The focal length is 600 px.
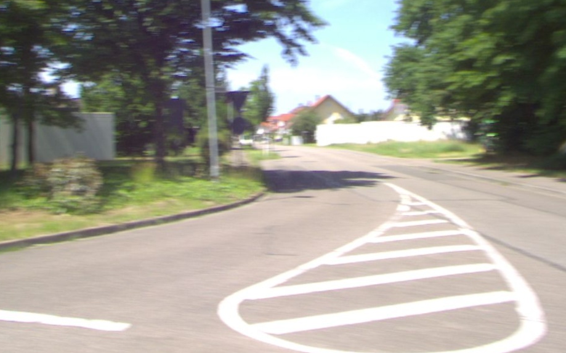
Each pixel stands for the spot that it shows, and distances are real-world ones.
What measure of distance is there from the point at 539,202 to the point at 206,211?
743 cm

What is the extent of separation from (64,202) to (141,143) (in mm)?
26142

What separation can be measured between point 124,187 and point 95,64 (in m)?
4.00

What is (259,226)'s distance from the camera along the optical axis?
10397 millimetres

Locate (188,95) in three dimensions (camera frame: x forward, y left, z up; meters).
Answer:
(62.98, 10.08, 8.24)

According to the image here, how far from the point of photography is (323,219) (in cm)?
1101

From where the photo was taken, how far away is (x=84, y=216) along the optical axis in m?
10.5

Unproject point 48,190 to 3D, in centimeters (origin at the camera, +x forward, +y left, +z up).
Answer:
(1137, 451, -28)

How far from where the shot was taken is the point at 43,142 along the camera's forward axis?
2836cm

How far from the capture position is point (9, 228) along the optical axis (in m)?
9.27

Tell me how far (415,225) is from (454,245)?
68.2 inches

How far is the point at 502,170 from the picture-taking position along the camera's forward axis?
22.1 meters

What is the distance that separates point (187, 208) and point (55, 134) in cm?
1931

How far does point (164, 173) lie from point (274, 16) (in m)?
4.93

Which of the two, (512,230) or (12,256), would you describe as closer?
(12,256)

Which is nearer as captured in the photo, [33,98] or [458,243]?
[458,243]

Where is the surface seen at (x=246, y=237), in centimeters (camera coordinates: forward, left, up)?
(923, 57, -88)

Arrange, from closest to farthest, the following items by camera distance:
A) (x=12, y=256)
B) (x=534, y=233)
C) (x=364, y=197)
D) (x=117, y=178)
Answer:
(x=12, y=256) < (x=534, y=233) < (x=117, y=178) < (x=364, y=197)

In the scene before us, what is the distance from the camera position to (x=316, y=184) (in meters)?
18.7

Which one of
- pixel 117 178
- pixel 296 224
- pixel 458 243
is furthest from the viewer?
pixel 117 178

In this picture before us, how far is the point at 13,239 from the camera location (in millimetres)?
8584

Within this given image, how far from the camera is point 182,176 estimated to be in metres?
16.1

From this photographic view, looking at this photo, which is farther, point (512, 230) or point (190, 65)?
point (190, 65)
